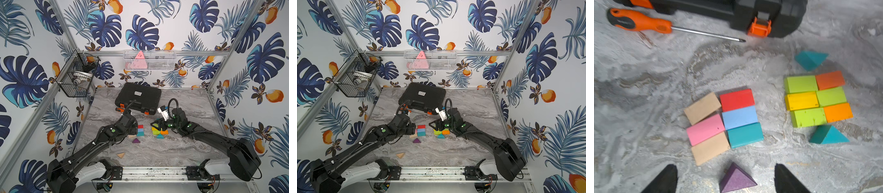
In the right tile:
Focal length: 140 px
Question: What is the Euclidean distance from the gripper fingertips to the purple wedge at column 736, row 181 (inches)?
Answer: About 5.4 inches

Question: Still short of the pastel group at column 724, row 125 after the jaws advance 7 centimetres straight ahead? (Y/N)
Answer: Y

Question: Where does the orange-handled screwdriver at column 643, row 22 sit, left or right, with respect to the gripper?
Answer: Left

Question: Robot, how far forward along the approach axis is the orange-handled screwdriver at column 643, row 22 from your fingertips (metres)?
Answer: About 0.216 metres

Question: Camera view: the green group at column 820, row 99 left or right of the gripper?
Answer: Right

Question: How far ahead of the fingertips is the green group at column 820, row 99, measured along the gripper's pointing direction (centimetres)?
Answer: About 17.0 centimetres

